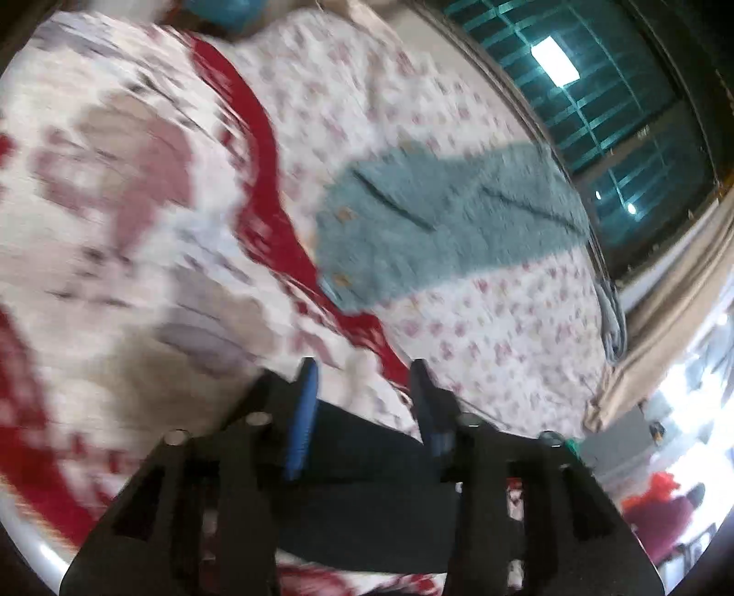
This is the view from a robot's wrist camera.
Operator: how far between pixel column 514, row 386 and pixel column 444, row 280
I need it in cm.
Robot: about 39.0 cm
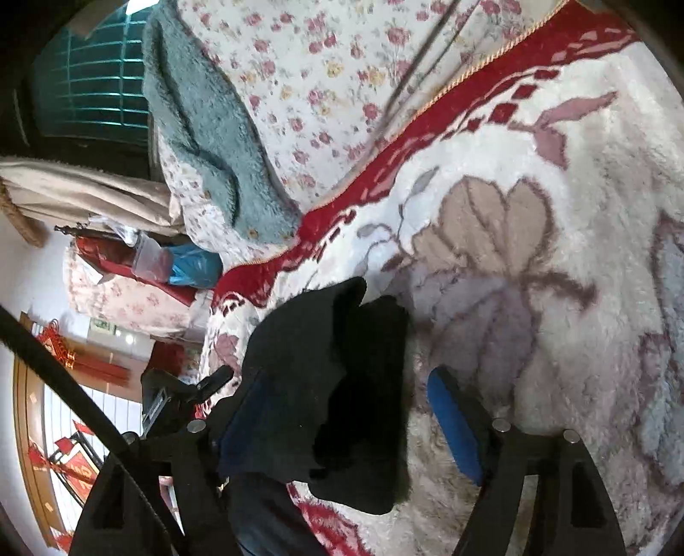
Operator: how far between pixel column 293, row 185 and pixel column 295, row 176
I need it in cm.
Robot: about 2.3 cm
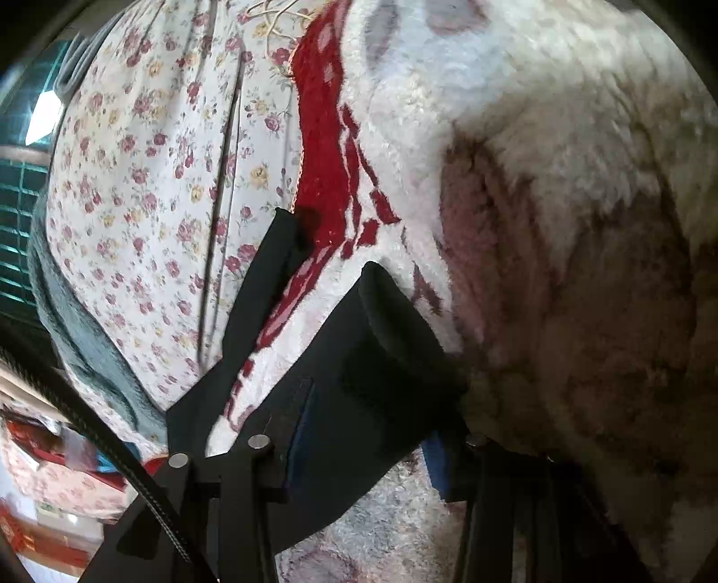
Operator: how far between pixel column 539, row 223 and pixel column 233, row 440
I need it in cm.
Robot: about 29.5 cm
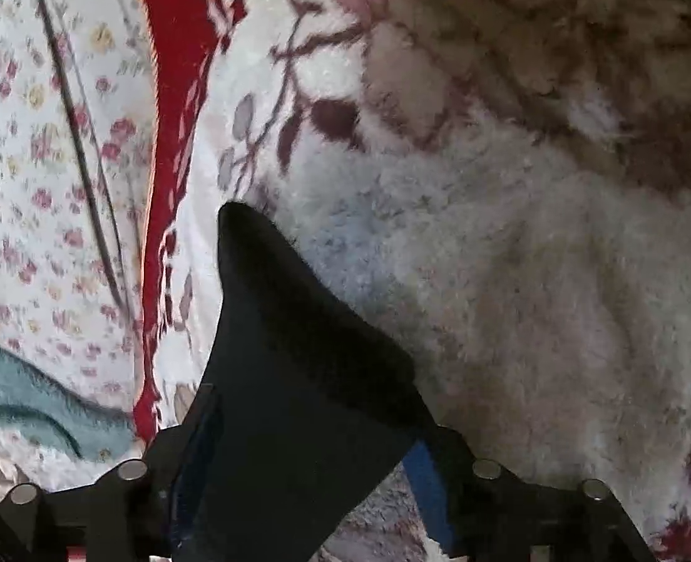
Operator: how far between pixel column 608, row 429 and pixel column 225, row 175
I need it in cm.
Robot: about 20.3 cm
